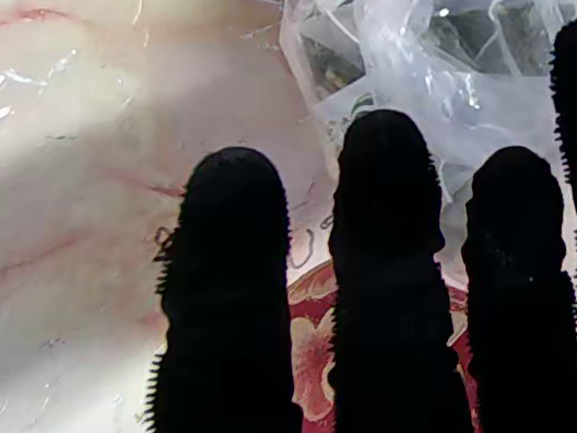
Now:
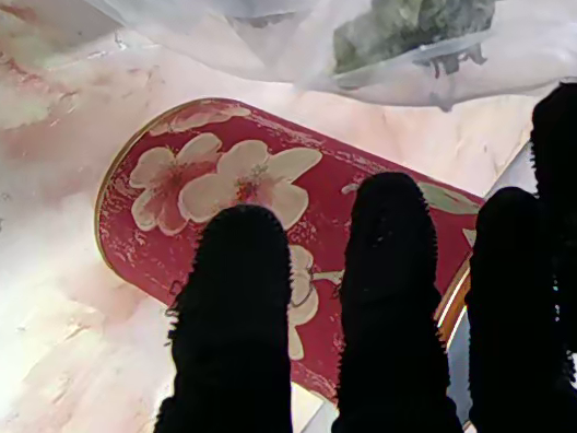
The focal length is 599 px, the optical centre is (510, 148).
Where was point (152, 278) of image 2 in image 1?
out of view
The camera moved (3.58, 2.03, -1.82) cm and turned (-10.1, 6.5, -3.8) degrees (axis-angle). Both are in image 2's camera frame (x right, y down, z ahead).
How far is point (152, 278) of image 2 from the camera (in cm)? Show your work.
Same point in image 1: out of view, so can't triangulate
Depth by eye ≈ 25.3 cm
